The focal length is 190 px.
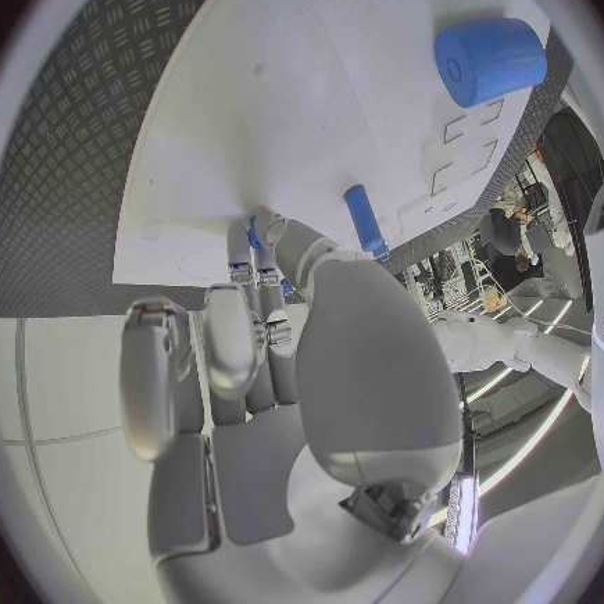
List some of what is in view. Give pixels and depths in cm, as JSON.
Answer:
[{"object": "peg", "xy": [363, 215], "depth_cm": 12.1}]

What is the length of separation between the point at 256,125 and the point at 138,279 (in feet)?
0.57

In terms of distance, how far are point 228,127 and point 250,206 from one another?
5.6 cm

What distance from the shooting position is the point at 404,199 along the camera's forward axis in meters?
0.17

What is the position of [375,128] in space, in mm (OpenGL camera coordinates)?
(45, 84, -90)

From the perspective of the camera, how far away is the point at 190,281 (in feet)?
0.66

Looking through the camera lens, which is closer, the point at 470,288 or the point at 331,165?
the point at 331,165

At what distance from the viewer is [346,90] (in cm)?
6.7

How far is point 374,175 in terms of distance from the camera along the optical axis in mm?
130

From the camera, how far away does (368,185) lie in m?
0.14

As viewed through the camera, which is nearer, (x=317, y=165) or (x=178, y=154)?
(x=178, y=154)

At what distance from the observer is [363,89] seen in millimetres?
67

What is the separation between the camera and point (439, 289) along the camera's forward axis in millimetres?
669

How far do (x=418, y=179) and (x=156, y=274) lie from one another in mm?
268

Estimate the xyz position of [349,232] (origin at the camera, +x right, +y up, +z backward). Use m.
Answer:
(0.055, 0.065, -0.211)

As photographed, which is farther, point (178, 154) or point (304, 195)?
point (304, 195)

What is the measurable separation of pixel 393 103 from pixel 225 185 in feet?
0.35

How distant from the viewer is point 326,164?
11.0 centimetres
